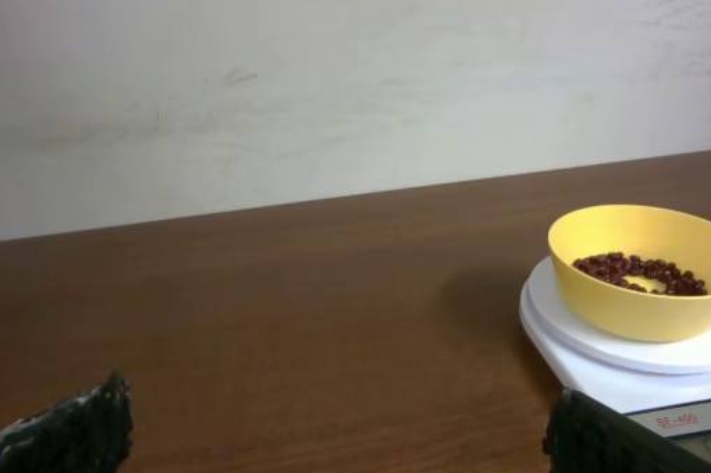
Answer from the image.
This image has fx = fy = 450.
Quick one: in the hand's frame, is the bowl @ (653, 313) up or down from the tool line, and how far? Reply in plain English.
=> Move the gripper 3.0 inches down.
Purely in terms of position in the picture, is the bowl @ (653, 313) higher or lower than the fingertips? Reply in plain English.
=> The bowl @ (653, 313) is higher in the picture.
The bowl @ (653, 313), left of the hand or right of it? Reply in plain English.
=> I'm going with right.
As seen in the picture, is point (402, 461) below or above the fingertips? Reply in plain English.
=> In the picture, point (402, 461) is below the fingertips.
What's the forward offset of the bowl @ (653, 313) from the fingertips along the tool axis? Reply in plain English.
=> The bowl @ (653, 313) is 5.9 inches ahead.
